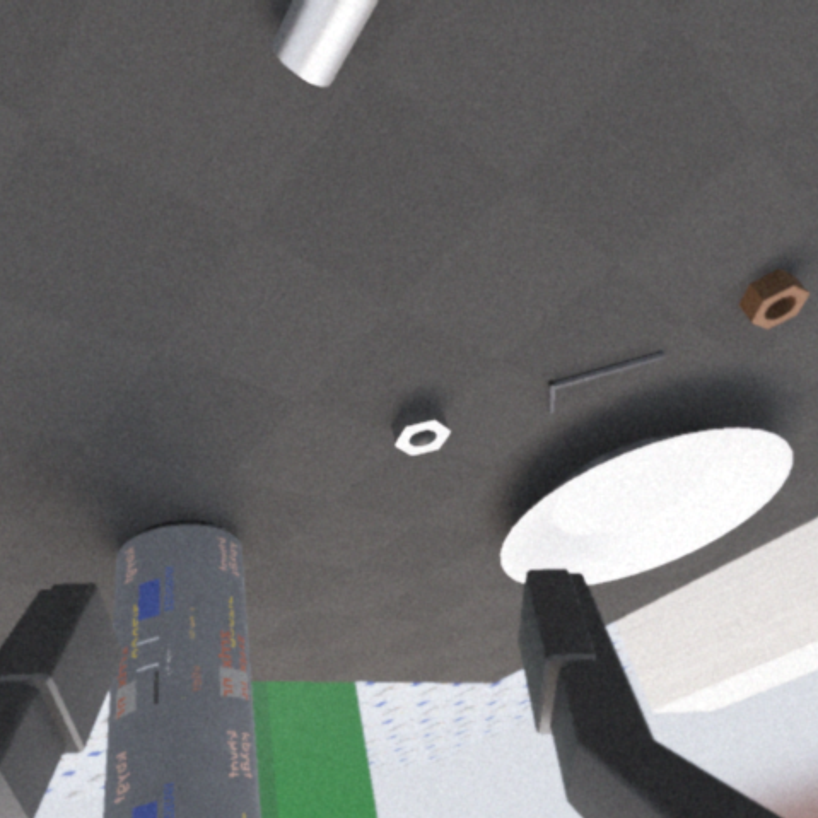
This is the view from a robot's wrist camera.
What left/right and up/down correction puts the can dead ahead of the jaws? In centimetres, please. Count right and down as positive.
-6.9, 12.6

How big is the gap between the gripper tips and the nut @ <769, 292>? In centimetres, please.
21.3

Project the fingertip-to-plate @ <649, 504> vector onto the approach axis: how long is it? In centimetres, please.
21.4

